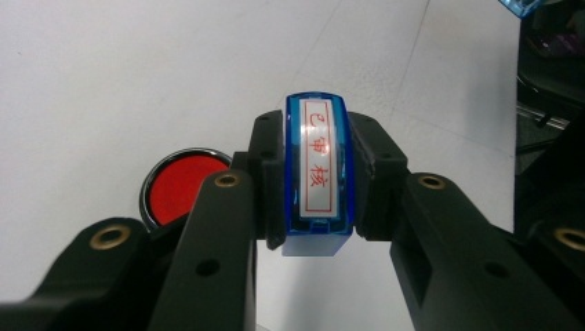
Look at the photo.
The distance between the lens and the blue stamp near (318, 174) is 82 millimeters.
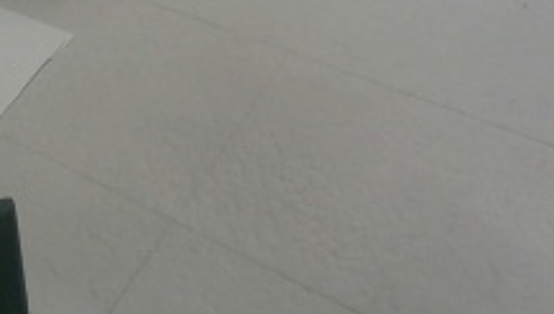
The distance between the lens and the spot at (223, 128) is 220 millimeters.
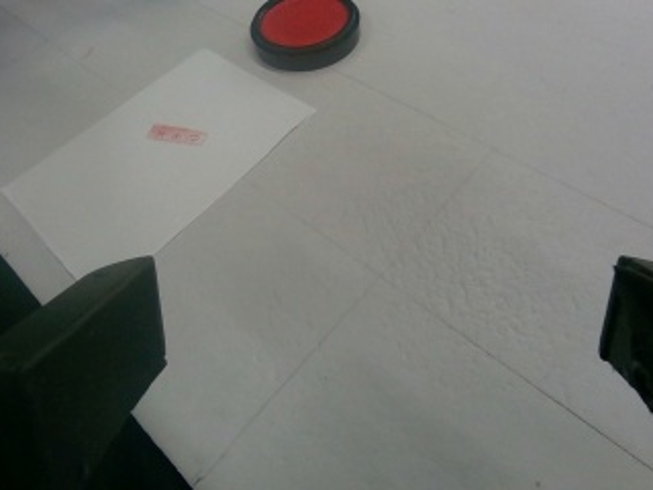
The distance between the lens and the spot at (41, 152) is 261 millimeters.
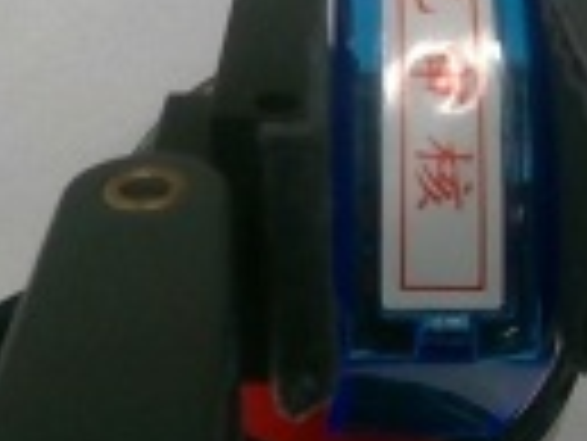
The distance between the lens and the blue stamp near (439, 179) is 83 millimeters.
